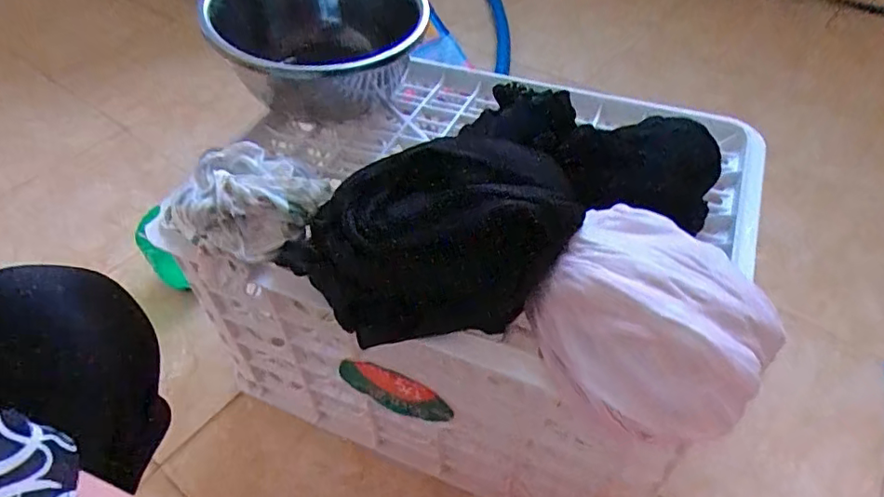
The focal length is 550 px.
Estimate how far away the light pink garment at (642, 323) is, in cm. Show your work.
Edge pixels: (553, 266), (755, 397)
Actual span ≈ 14.7 cm
Span in the image = sqrt((755 - 553)^2 + (397 - 266)^2) = 241 px
Depth = focal length * actual span / span in the image = 550 * 14.7 / 241 = 33.5 cm
